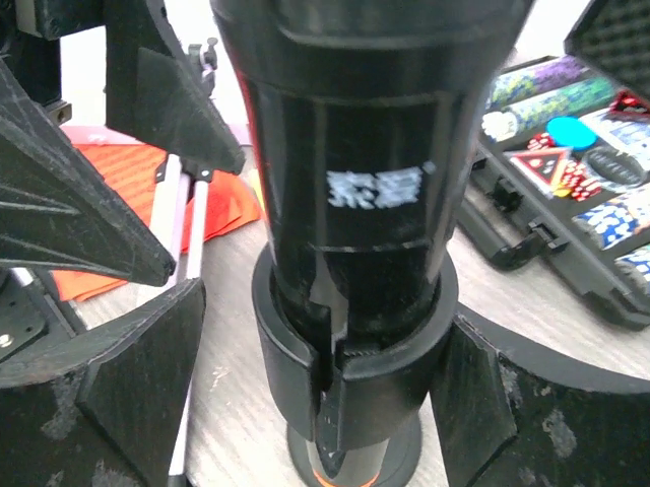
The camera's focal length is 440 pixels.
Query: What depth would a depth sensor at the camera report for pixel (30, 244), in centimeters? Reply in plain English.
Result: I'd estimate 14.8 cm.
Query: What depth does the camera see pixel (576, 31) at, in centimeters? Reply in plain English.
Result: I'd estimate 55.9 cm.
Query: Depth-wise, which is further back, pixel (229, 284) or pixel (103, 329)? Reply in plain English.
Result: That would be pixel (229, 284).
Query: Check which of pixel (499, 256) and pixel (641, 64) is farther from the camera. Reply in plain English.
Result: I think pixel (641, 64).
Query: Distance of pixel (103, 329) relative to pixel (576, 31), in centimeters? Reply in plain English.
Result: Close to 65.6 cm.
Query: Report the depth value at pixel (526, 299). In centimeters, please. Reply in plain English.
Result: Maybe 43.0 cm.
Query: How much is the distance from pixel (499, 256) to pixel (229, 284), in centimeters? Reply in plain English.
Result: Just about 27.3 cm.
